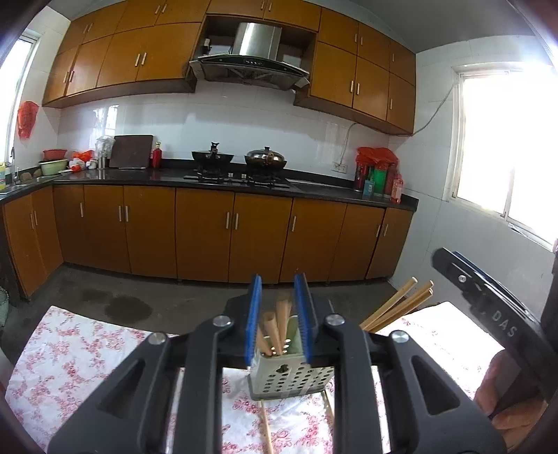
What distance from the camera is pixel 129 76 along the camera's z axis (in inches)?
38.17

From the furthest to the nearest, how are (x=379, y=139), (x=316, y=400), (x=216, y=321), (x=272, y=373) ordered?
(x=379, y=139) → (x=316, y=400) → (x=272, y=373) → (x=216, y=321)

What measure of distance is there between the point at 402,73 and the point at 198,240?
2.28 metres

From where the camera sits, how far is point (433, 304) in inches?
52.68

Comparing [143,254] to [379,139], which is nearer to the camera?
[143,254]

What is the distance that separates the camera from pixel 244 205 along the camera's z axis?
130.6 centimetres

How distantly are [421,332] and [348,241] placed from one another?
1168 millimetres

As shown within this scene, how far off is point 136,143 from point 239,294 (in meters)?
1.50

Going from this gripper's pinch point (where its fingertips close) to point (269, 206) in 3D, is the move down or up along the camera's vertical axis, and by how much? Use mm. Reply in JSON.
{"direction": "up", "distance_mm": 170}

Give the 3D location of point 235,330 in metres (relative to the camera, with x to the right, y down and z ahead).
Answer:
(-0.016, 0.039, 0.075)

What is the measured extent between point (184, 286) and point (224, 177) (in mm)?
818

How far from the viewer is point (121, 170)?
1332 mm

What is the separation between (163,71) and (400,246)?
7.846 feet

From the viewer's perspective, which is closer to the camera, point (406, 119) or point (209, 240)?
point (209, 240)

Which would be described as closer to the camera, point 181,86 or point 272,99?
point 181,86

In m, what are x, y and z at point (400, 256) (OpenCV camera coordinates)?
(1.149, 0.263, 1.768)

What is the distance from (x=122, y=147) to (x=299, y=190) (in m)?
1.54

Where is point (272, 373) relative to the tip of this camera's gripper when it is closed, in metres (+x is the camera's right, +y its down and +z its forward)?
(-0.006, 0.147, 0.092)

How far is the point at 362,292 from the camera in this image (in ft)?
5.48

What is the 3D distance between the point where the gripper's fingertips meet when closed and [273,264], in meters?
1.38

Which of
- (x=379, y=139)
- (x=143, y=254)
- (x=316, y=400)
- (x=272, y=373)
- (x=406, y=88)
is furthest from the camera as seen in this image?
(x=379, y=139)

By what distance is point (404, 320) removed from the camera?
1.561 feet

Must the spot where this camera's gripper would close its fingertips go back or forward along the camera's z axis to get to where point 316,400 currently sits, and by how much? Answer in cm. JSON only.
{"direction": "forward", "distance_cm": 13.1}

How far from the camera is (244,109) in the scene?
1592 mm

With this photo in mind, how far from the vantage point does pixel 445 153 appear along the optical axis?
1.27 m

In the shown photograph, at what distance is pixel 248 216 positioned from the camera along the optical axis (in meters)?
1.34

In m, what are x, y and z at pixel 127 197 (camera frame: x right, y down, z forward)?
(-0.952, -0.196, 1.107)
